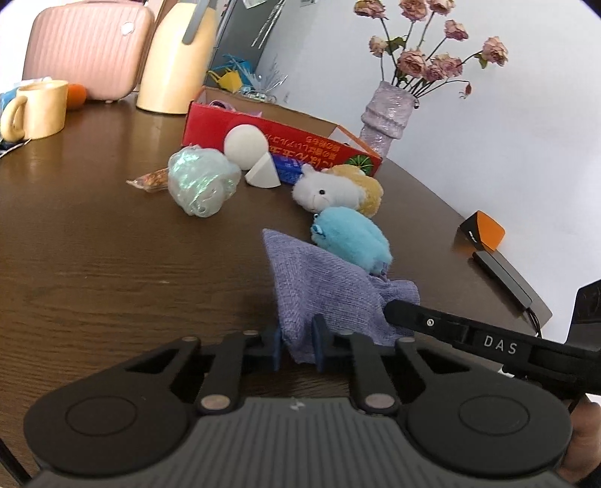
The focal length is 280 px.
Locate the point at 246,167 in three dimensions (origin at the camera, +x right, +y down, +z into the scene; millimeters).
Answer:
(-72, -114, 371)

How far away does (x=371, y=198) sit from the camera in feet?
1.15

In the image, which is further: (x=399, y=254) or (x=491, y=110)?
(x=491, y=110)

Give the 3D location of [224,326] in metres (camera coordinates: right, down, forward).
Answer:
(-0.047, 0.049, 0.171)

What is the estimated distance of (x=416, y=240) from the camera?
1.361 ft

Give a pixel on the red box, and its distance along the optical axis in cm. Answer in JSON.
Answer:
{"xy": [266, 128], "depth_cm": 38.1}

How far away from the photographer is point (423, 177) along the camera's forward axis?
2.873 feet

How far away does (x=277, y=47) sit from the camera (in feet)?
7.18

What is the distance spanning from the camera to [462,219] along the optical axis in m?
0.70

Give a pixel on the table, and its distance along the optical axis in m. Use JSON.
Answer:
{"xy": [94, 263], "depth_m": 0.162}

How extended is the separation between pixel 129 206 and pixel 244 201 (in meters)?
0.13

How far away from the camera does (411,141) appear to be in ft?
3.00

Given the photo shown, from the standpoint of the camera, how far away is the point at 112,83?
42.0 cm

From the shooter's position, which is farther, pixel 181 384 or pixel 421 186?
pixel 421 186

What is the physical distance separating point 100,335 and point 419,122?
1063mm

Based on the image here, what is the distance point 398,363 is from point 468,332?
8.7 cm

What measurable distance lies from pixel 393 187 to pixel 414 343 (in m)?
0.59

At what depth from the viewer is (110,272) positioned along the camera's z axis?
16.3cm

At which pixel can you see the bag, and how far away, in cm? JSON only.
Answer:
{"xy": [323, 285], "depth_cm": 15.9}

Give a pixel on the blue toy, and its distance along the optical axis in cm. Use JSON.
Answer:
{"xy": [351, 238], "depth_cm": 26.1}

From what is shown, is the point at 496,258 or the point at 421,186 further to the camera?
the point at 421,186
